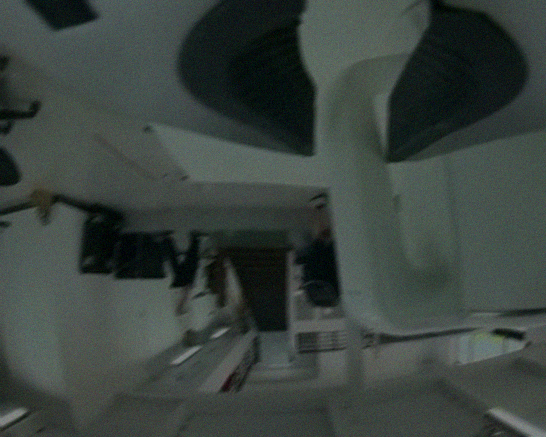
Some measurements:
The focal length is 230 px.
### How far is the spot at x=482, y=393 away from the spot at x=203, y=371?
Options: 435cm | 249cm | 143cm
435cm

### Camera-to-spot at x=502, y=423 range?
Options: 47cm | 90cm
90cm

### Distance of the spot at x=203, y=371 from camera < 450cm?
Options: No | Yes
Yes

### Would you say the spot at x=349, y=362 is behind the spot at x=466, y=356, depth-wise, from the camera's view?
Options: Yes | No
No

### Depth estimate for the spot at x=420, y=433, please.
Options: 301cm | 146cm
146cm

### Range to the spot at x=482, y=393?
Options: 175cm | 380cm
175cm

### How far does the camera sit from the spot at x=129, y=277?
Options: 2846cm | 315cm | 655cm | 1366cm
315cm

